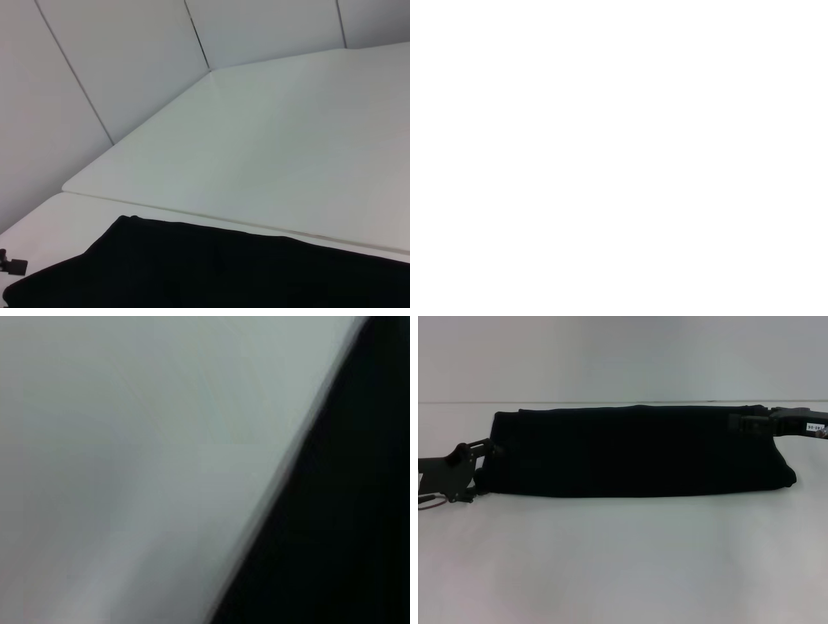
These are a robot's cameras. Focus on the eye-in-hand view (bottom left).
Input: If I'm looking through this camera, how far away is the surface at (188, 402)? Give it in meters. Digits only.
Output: 0.206
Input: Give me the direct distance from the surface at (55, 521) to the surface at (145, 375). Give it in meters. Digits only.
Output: 0.044
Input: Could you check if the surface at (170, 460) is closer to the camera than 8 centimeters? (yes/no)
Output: no
